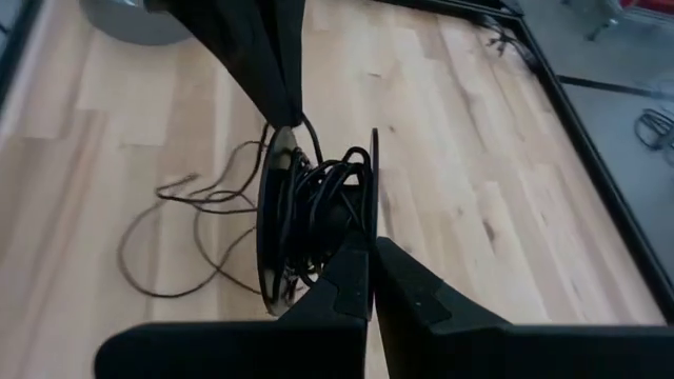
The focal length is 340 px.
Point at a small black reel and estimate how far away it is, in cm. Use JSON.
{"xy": [317, 199], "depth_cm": 11.8}
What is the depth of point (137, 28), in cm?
37.3
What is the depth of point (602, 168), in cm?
50.2
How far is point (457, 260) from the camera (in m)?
0.375
